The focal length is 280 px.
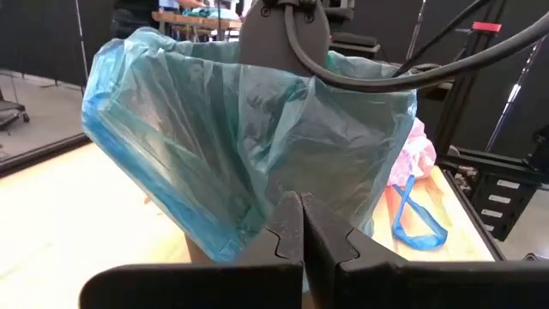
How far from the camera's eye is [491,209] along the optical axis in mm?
697

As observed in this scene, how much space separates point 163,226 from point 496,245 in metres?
0.484

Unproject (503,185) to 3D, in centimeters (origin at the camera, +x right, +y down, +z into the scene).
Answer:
(55.4, 6.9, 67.2)

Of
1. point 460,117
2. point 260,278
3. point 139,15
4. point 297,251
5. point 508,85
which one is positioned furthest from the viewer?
point 139,15

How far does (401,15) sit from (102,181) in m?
2.444

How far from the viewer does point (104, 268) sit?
305mm

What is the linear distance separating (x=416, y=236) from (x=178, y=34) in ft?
10.361

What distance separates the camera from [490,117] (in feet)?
8.004

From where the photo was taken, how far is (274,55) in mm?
188

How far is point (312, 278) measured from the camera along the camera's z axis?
8.0cm

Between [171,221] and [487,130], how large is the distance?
9.697 feet

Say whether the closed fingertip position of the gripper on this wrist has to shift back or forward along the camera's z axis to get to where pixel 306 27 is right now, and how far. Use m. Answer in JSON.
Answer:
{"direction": "forward", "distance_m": 0.076}

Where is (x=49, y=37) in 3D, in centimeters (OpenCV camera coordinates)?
(-267.7, -141.6, 323.6)

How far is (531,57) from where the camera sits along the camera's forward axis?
216.8cm

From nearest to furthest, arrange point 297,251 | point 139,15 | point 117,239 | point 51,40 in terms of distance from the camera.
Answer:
point 297,251
point 117,239
point 139,15
point 51,40

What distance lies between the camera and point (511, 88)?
2.303 m

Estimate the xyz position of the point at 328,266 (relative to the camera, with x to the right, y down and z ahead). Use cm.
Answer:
(1.2, 2.6, 6.5)

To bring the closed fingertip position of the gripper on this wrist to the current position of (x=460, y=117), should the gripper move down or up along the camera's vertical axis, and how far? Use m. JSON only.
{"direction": "up", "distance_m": 0.116}

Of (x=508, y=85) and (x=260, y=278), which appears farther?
(x=508, y=85)

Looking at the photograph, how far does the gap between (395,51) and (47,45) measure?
3.874 m

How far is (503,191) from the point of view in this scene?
67.6cm

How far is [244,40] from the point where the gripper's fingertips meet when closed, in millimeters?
131

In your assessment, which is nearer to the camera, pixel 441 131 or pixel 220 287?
pixel 220 287

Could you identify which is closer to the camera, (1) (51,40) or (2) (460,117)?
(2) (460,117)

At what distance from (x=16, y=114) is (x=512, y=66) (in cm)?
444.8

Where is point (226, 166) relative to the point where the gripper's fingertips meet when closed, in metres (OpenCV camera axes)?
(-0.042, -0.013, 0.066)

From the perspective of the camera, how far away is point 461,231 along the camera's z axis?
437mm
